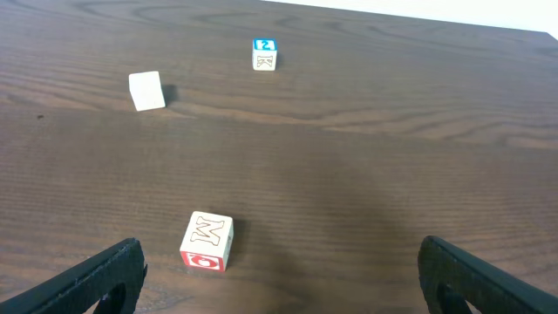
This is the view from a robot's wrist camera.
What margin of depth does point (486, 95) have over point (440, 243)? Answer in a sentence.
The depth gap between point (440, 243) and the farther point (486, 95) is 310mm.
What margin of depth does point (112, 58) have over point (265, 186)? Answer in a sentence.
The depth gap between point (265, 186) and the farther point (112, 58) is 104mm.
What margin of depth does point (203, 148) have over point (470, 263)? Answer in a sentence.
The depth gap between point (470, 263) and the farther point (203, 148) is 208mm.
